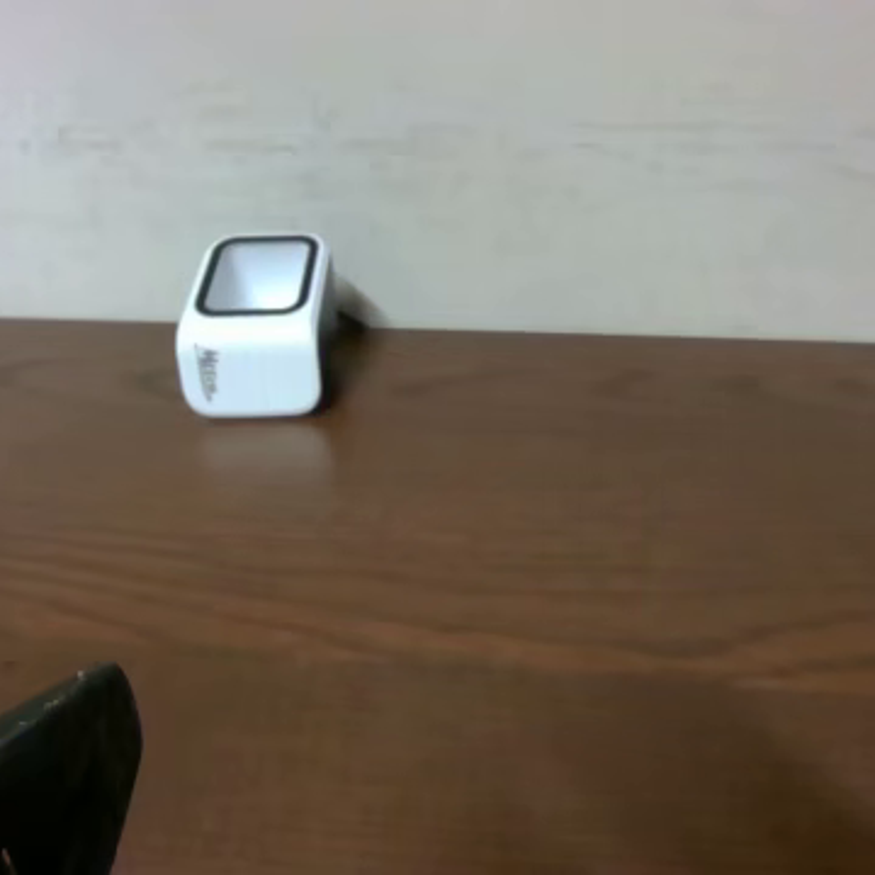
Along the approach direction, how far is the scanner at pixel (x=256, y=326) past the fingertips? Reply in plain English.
The forward distance from the fingertips along the gripper's axis to the scanner at pixel (x=256, y=326) is 0.381 m.

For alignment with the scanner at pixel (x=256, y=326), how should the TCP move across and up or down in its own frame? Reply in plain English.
The in-plane displacement from the gripper axis to the scanner at pixel (x=256, y=326) amounts to 0.159 m to the left and 0.065 m down.

